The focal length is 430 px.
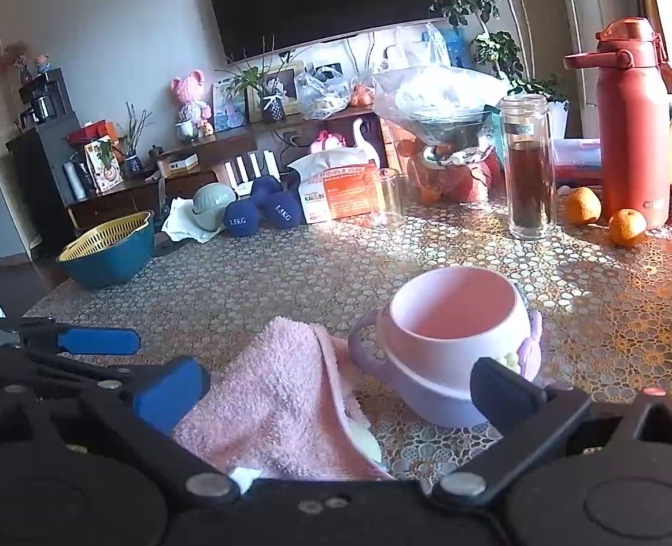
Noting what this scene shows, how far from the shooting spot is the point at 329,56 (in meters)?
1.94

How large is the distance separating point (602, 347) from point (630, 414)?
0.30 meters

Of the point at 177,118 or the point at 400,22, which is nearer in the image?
the point at 400,22

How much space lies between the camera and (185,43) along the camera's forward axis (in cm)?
202.5

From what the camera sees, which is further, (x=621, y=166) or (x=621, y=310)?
(x=621, y=166)

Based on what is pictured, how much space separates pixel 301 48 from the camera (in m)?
1.94

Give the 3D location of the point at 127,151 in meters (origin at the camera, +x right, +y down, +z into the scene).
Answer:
(-1.309, -0.755, 2.406)

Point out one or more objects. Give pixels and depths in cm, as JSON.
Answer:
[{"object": "pink-lidded lilac plastic handled cup", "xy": [456, 345], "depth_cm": 23.1}]

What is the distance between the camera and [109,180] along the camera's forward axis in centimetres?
233.7

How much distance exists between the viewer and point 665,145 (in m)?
0.39

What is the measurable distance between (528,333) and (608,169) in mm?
359

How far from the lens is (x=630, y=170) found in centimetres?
42.3

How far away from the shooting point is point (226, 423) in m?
0.26

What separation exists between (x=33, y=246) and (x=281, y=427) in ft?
11.04

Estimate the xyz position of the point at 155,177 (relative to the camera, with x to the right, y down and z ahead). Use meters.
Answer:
(-0.970, -0.510, 2.140)

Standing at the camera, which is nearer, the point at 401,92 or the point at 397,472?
the point at 397,472

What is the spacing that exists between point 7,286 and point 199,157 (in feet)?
5.70

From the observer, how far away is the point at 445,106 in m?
0.57
